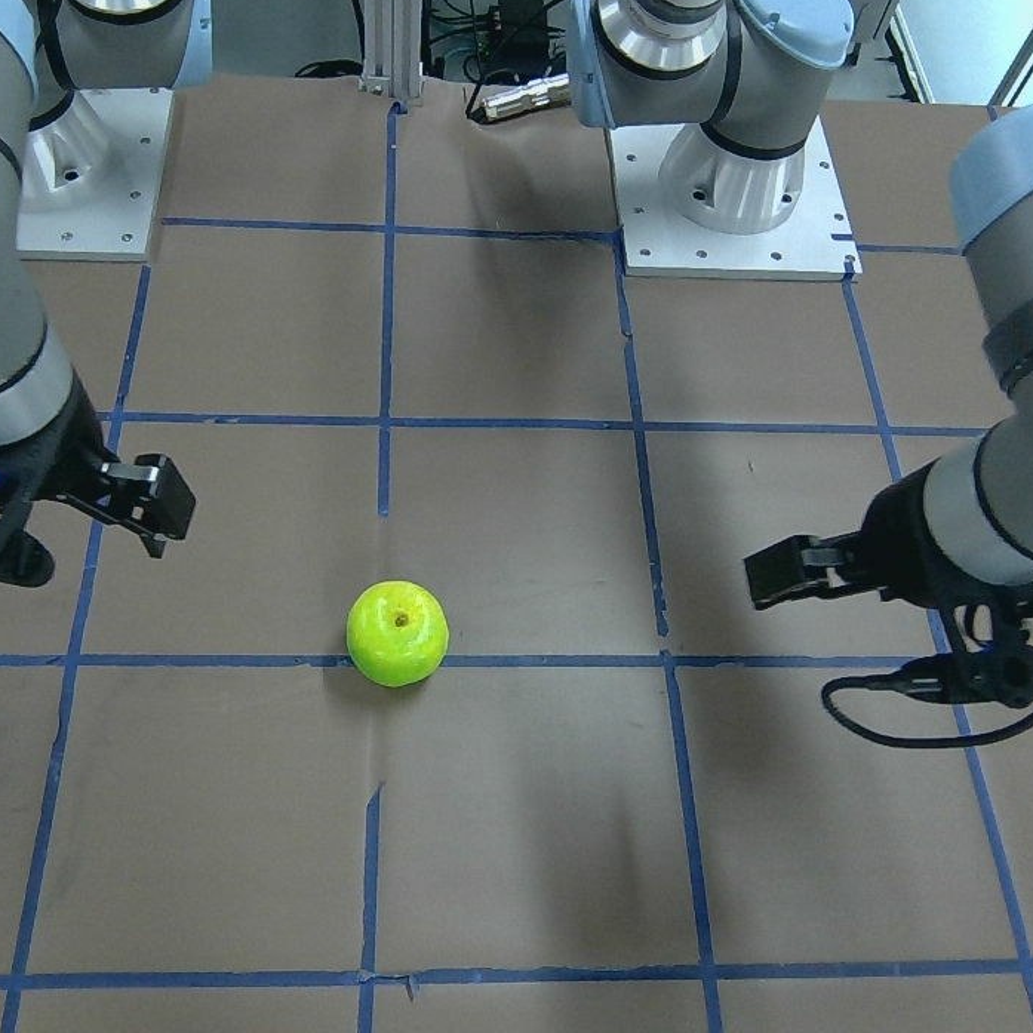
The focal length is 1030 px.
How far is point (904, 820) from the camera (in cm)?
80.6
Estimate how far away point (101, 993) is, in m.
0.720
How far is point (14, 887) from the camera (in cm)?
75.2
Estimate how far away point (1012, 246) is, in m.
0.441
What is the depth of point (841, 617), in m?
0.895
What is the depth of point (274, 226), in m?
1.089
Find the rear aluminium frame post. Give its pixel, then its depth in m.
(392, 67), 1.161 m
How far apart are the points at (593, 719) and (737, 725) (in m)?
0.117
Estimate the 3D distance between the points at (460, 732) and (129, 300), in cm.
55.1
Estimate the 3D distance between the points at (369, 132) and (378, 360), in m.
0.316
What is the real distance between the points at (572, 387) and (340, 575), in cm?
29.5
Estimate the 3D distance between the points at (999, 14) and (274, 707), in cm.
270.8
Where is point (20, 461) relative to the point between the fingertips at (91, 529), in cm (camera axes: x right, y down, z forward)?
2.6, -3.7, -16.8
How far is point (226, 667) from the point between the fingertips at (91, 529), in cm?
20.8
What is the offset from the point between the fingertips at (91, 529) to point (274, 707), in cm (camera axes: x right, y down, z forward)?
9.1, 14.6, 15.6
